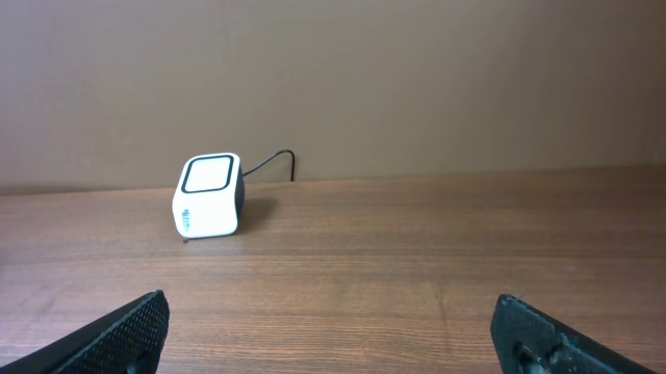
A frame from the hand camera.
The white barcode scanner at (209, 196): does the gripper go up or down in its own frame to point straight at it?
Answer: down
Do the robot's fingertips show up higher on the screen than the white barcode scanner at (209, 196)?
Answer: no
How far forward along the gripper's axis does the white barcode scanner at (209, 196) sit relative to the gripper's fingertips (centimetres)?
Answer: roughly 35.1 cm
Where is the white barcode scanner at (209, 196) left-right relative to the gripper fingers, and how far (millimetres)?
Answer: 171 mm to the left
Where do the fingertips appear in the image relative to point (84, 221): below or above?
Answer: below
